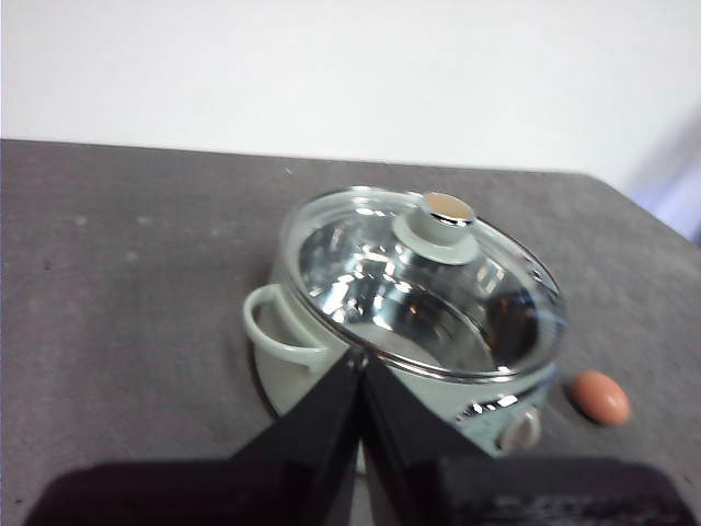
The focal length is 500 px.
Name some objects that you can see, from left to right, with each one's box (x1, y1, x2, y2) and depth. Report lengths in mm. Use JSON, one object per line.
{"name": "white pot", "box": [243, 188, 562, 456], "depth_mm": 340}
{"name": "glass pot lid", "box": [281, 187, 564, 380], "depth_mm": 474}
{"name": "brown egg", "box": [572, 370, 631, 425], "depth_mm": 495}

